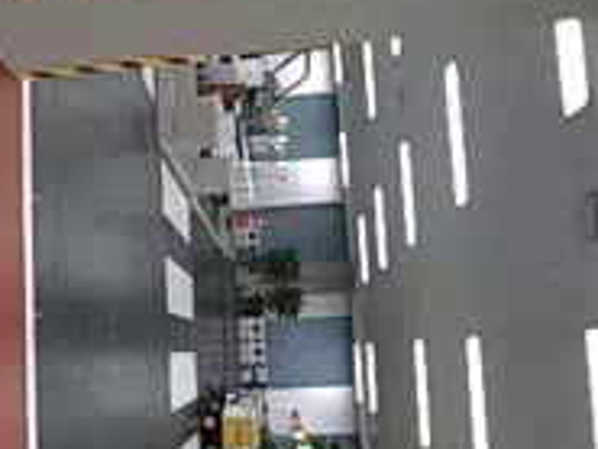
**Question:** If I'm looking through this camera, how far away is point (156,1)? (Unit: feet) Digits only.
**Answer:** 7.8

**Question:** How far do you reckon point (21,256) is from point (450,369)? (Unit: feet) Digits only.
**Answer:** 17.2

**Question:** Farther one, point (596,376) or point (172,289)?
**Answer:** point (172,289)

